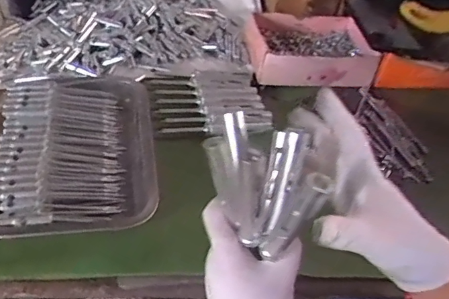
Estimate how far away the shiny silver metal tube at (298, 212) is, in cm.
33.9
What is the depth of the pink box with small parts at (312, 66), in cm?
71.0
